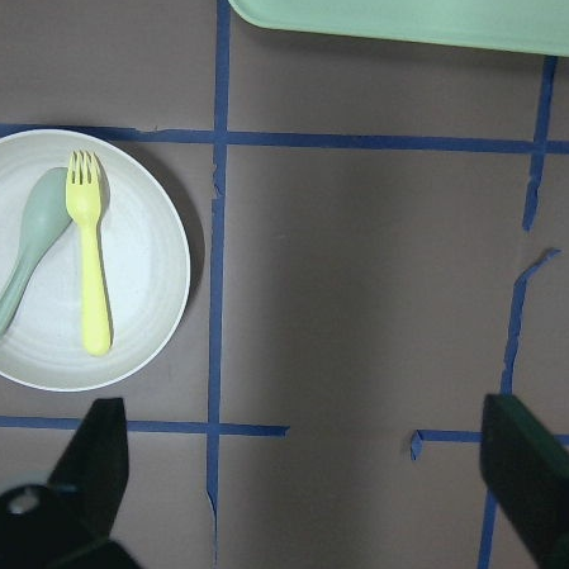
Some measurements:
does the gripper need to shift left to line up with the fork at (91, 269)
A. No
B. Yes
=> B
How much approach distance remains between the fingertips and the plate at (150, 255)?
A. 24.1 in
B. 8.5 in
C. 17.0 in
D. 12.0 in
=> D
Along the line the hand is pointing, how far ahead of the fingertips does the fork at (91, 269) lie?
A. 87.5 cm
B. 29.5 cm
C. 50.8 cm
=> B
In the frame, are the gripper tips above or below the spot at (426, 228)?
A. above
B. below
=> B
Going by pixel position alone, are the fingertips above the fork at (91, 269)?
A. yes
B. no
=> B
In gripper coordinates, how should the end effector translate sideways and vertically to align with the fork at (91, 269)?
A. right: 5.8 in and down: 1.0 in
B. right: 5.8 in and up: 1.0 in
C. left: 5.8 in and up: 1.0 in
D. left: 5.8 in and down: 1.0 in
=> D
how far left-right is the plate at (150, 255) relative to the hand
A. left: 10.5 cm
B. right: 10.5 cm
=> A
